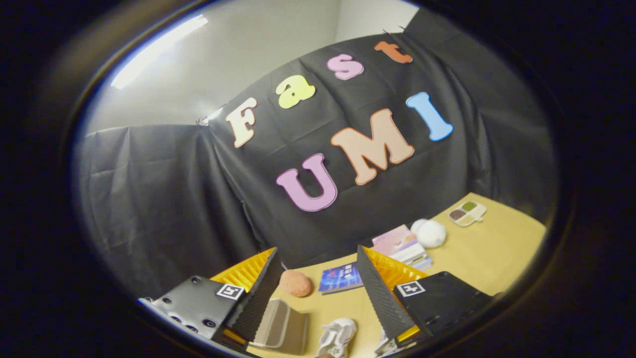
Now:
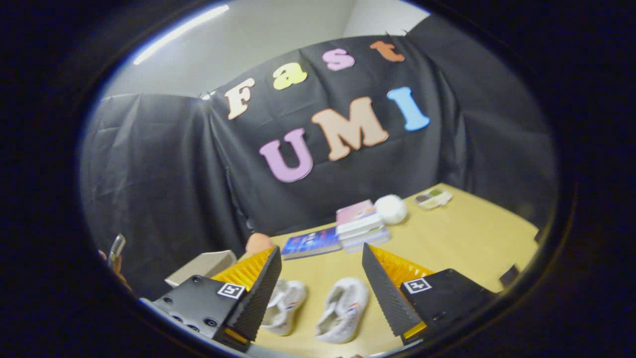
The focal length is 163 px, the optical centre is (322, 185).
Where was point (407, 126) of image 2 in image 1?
[432, 136]
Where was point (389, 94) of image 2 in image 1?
[408, 103]
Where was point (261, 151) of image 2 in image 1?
[278, 181]
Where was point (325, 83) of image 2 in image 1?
[336, 96]
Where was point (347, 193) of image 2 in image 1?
[378, 217]
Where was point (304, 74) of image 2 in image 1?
[311, 88]
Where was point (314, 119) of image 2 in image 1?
[333, 141]
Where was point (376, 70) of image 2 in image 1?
[388, 76]
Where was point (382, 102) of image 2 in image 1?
[403, 112]
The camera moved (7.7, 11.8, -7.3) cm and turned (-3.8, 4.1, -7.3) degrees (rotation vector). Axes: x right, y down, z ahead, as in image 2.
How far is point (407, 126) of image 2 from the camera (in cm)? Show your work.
Match in image 1: (432, 136)
Lens distortion: too large to triangulate
Depth: about 75.6 cm
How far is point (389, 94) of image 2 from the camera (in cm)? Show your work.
Match in image 1: (408, 103)
Lens distortion: too large to triangulate
Depth: about 72.3 cm
